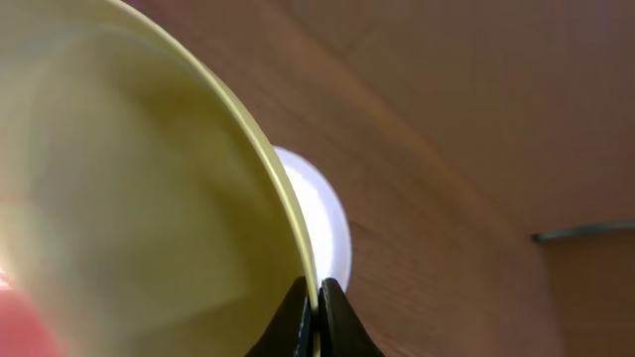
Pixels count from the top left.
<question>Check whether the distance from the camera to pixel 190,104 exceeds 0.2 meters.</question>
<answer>No</answer>
